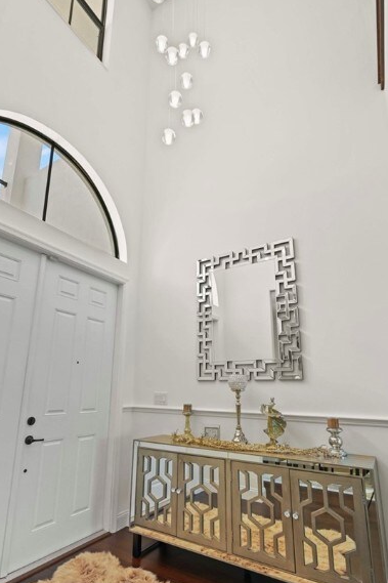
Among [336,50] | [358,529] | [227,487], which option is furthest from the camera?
[336,50]

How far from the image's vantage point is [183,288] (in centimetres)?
314

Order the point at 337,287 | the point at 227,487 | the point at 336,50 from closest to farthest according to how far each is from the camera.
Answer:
1. the point at 227,487
2. the point at 337,287
3. the point at 336,50

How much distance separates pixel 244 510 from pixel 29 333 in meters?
1.90

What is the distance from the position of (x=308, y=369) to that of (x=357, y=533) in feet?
3.35

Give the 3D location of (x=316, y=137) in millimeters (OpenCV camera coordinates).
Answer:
(1007, -1247, 2786)

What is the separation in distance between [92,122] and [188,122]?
114 centimetres

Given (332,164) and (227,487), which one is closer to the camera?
(227,487)

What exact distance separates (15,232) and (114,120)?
1.96 m

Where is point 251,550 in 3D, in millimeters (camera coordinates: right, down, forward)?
(338, 1540, 1789)

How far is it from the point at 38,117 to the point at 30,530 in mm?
3132

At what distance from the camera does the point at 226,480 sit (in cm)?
196

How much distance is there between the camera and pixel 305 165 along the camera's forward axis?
2766 millimetres

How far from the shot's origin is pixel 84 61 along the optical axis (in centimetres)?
330

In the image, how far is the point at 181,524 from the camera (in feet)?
6.71

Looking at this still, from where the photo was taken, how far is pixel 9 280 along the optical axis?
2.24 metres

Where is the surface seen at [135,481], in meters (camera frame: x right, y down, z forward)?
(-0.44, 1.44, 2.30)

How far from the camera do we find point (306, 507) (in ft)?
5.60

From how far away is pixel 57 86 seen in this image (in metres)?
2.91

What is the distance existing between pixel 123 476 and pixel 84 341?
1.31 metres

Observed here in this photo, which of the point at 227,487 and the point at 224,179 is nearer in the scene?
the point at 227,487

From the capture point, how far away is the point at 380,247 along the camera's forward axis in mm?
2282

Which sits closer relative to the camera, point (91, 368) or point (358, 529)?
point (358, 529)
